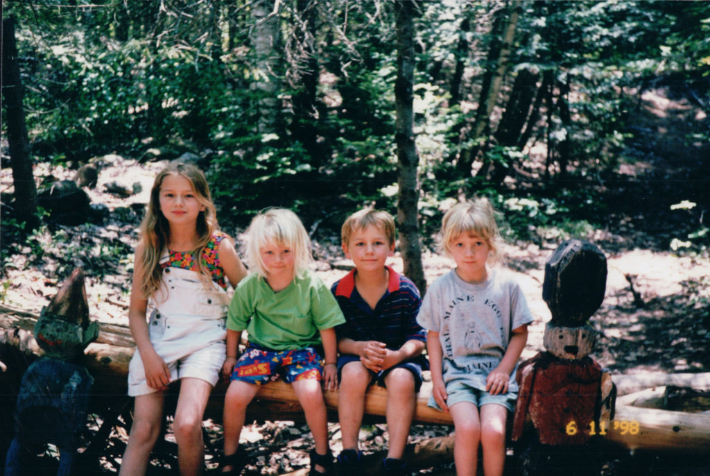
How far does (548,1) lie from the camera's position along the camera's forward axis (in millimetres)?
9312

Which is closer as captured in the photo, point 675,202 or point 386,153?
point 386,153

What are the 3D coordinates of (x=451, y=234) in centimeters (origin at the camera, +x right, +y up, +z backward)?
(51, 2, -293)

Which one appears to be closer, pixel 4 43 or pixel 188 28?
pixel 188 28

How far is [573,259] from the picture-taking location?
260 centimetres

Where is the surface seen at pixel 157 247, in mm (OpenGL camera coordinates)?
(-1165, -55, -3256)

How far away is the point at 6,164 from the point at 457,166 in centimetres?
753

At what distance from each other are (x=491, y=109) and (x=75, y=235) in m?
6.95

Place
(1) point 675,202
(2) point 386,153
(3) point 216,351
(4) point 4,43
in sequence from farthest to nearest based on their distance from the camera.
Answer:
(1) point 675,202 → (2) point 386,153 → (4) point 4,43 → (3) point 216,351

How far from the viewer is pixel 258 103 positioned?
851 centimetres

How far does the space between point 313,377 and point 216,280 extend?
0.85 m

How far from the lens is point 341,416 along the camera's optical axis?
287cm

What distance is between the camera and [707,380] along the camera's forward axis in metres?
3.43

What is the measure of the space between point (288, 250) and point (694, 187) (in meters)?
10.3

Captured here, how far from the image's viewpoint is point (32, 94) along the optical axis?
877cm

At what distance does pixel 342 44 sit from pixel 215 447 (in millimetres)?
4825

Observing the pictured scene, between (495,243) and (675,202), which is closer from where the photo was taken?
(495,243)

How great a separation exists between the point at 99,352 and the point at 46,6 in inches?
138

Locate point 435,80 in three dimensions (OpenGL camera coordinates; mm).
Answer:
(1692, 3290, -11547)

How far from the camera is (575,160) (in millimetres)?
10688

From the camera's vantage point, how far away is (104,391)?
10.9ft

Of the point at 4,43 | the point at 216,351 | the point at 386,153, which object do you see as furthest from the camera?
the point at 386,153

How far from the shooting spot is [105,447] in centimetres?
336
